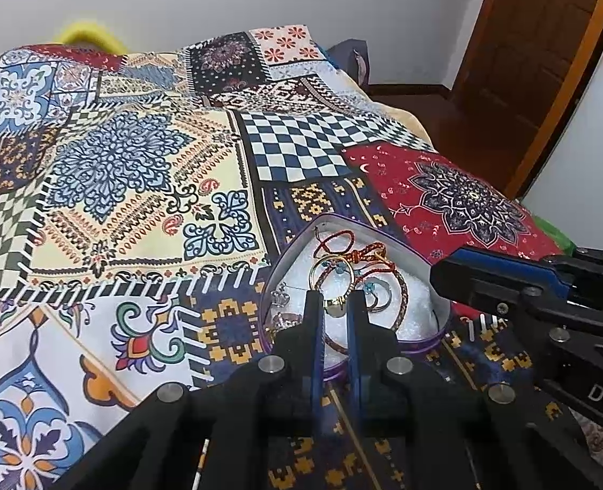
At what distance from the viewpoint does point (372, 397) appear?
0.07 m

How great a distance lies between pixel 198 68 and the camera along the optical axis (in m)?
0.56

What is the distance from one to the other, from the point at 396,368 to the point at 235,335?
0.12m

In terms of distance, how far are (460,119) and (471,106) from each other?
0.382 feet

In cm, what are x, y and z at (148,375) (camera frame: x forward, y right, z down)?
(15.3, -8.3, 7.0)

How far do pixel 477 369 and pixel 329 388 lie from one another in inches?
3.38

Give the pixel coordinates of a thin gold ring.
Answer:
[315,275]

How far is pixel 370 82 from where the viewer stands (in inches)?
65.01

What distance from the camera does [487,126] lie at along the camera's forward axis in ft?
5.38

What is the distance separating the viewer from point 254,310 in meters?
0.19

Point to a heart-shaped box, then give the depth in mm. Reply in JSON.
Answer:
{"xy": [422, 345], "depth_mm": 147}

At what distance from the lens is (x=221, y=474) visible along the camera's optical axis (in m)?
0.05

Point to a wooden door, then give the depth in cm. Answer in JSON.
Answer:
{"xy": [551, 7], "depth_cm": 95.6}

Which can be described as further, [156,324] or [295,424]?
[156,324]

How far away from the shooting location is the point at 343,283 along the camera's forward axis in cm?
18.4

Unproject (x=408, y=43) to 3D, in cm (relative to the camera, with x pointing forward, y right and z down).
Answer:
(151.7, 57.4, -112.0)

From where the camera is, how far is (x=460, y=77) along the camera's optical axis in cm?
171.1

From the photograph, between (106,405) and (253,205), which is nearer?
(106,405)

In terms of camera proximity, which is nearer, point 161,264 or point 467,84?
point 161,264

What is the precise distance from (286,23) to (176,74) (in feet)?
2.99
